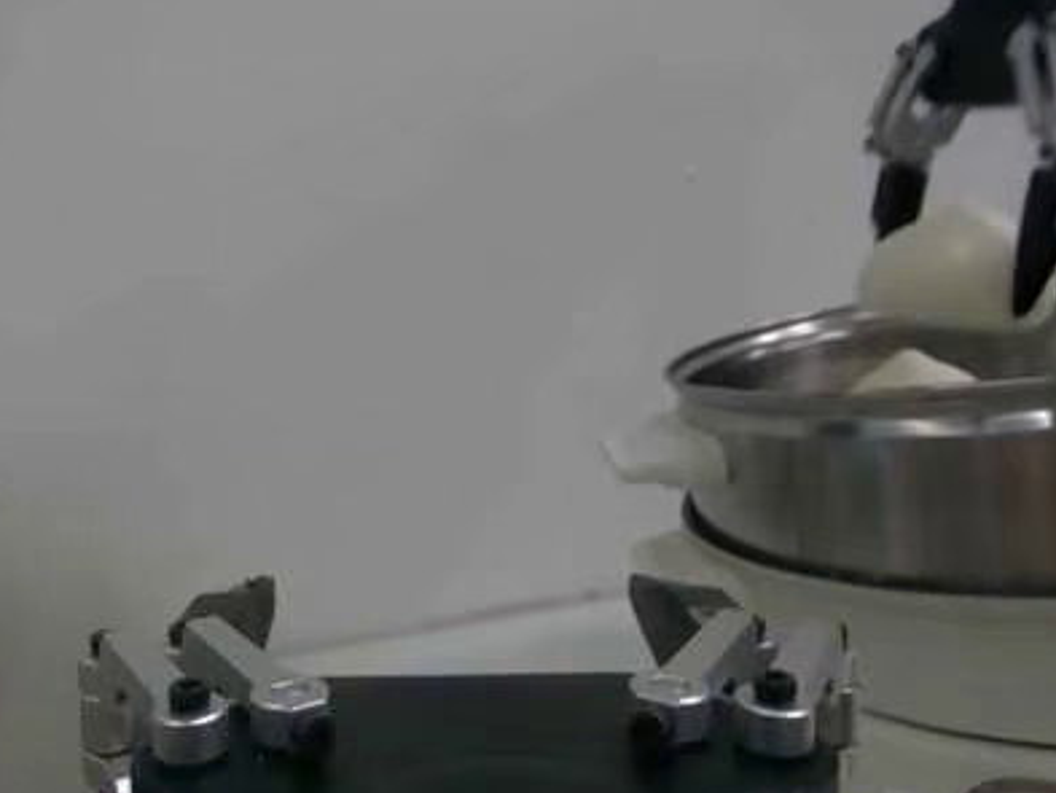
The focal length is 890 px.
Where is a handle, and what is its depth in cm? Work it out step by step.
Position in the image: (659, 452)
Endpoints: (605, 450), (721, 450)
Size in the image = 721 − 605 = 116 px
True size ≈ 5.0 cm
Depth = focal length × true size ÷ size in the image = 890 × 5.0 ÷ 116 = 38.4 cm
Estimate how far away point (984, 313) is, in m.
0.38
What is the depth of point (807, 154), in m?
0.69
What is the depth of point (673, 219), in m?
0.70
